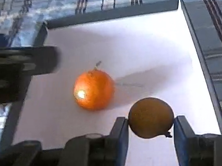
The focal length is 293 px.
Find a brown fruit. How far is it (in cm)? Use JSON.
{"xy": [150, 117], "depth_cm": 14.2}
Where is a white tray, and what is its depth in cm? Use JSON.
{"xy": [144, 35], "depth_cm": 35.0}
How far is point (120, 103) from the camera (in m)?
0.28
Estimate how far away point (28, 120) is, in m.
0.26
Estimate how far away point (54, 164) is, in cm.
8.2
